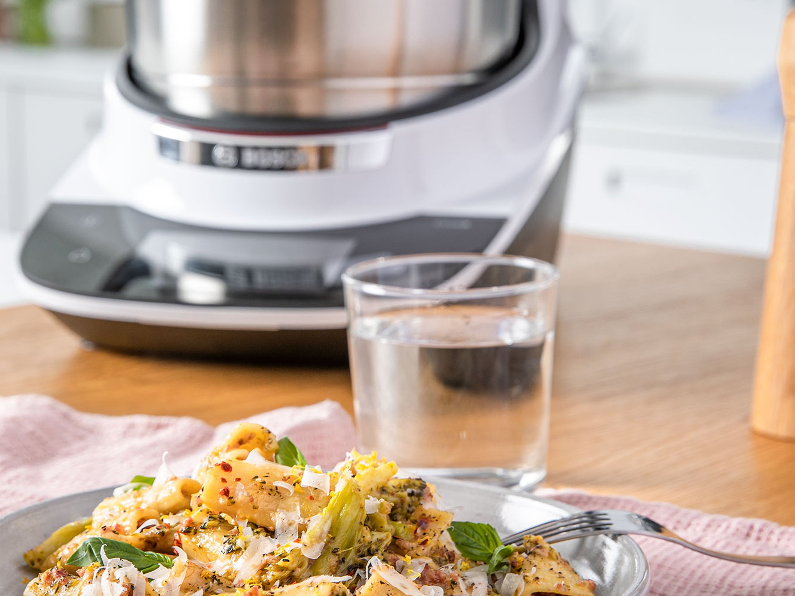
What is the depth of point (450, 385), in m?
0.762
